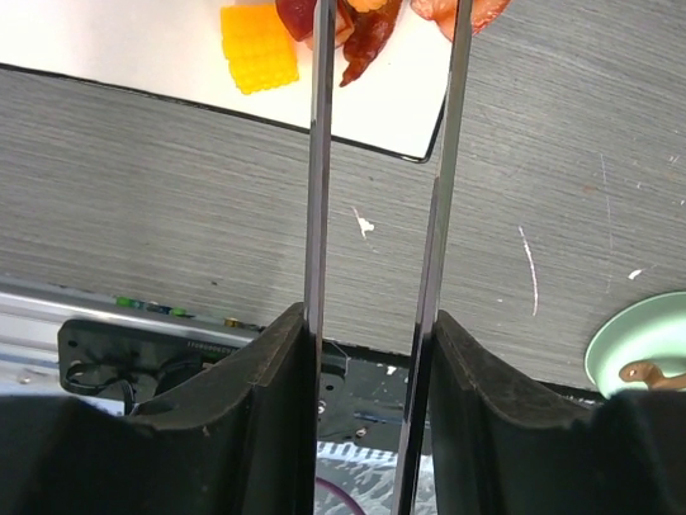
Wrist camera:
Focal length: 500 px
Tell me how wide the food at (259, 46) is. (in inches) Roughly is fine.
I'd put it at 1 in.
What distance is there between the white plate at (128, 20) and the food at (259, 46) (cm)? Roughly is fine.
About 6 cm.
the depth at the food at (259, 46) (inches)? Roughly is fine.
Roughly 8 in from the viewpoint.
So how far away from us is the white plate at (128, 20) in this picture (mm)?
Around 215 mm.
